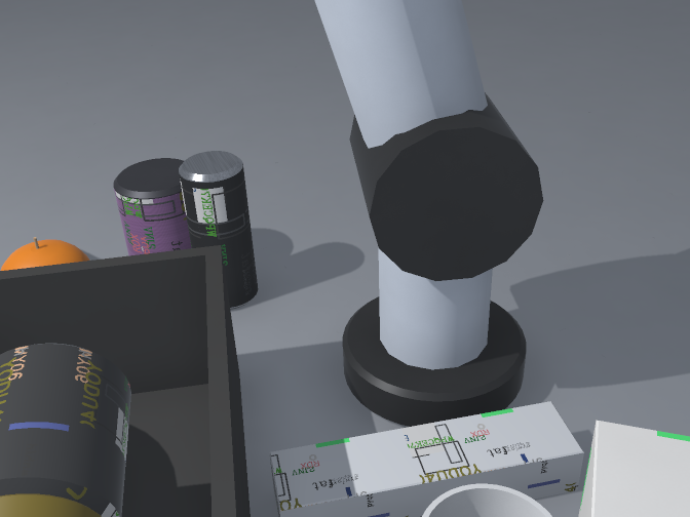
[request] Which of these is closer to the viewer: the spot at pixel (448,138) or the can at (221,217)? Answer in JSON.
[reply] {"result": "spot at pixel (448,138)"}
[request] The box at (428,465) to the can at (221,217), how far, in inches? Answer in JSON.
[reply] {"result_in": 10.7}
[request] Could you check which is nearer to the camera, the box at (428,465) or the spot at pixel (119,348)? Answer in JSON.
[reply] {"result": "box at (428,465)"}
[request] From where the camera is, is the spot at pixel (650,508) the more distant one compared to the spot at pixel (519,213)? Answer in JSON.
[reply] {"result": false}
